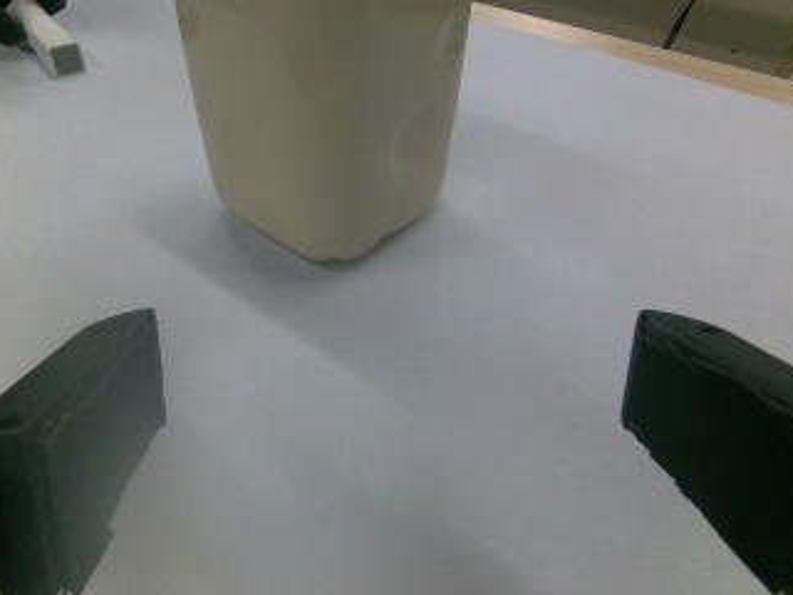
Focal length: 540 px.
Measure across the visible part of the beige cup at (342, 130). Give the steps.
Actual size ≈ 9.4 cm
Edge pixels: (201, 130), (449, 130)
Size in the image = 449 − 201 = 248 px
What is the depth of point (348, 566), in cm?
13.4
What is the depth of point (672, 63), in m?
0.409
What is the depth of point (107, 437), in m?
0.074
